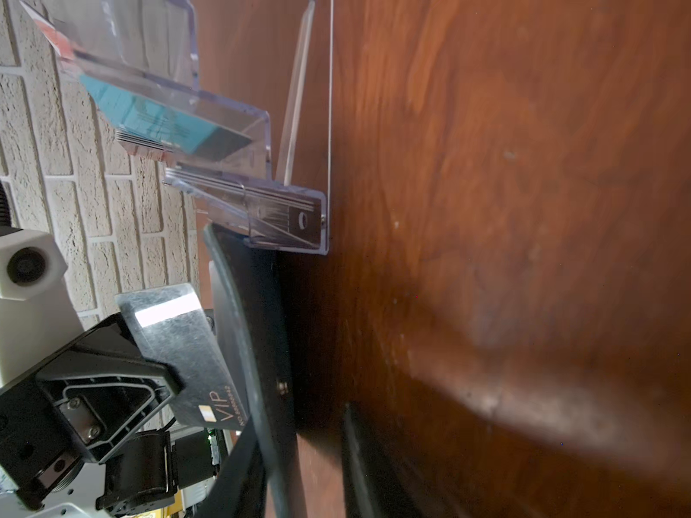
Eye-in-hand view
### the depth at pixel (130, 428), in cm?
Maybe 15.8 centimetres.

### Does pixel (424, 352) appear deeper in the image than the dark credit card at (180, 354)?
No.

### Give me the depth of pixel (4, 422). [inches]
Somewhere near 5.1 inches.

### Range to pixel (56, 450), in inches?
That's 5.9 inches.

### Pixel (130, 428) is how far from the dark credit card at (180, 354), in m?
0.063 metres or so.

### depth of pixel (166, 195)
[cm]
Looks like 56.5 centimetres.

